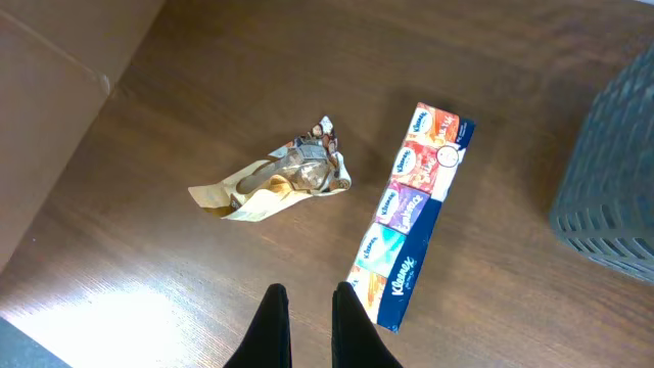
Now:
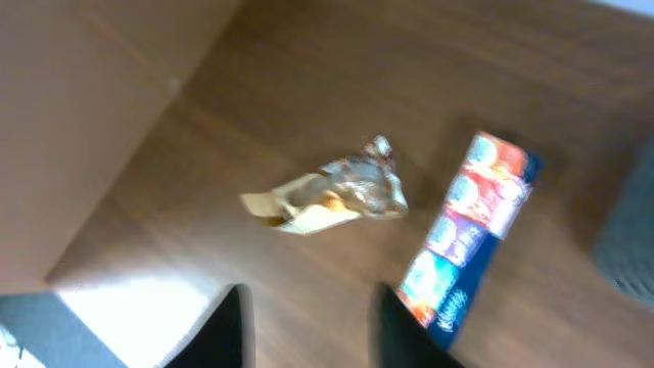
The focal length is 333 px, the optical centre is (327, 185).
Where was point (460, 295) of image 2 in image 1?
[409, 262]
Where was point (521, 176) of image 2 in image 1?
[457, 142]
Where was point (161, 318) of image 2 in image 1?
[118, 323]
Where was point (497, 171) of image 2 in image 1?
[435, 139]
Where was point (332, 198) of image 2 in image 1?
[279, 182]
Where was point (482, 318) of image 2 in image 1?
[434, 282]
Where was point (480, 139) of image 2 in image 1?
[418, 110]
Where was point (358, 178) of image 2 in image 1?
[304, 159]
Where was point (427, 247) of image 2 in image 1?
[377, 220]
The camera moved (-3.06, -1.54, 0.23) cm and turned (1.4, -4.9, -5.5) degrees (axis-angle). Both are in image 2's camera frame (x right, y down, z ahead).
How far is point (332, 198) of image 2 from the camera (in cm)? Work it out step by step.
Same point in image 1: (279, 182)
Lens distortion: small
With the camera's turn undone = (279, 182) rotated by (-1.4, 4.9, 5.5) degrees = (308, 187)
Disparity in x = 308 - 332 = -24 px
Pixels from centre = 308 - 327 = -19 px
Depth = (focal length · move right - pixels from centre · move ahead) / disparity = (333 · (-3.06) - (-19) · 0.23) / (-24) = (-1018.98 - (-4.37)) / (-24) = -1014.61 / (-24) = 42.3 cm
